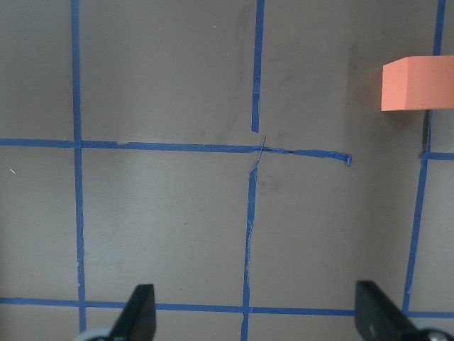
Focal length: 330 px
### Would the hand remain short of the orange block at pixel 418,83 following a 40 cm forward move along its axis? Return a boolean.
False

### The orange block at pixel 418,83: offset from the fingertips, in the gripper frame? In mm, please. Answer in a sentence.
Measured from the fingertips in the gripper's own frame, the orange block at pixel 418,83 lies 208 mm to the right, 136 mm up and 240 mm forward.

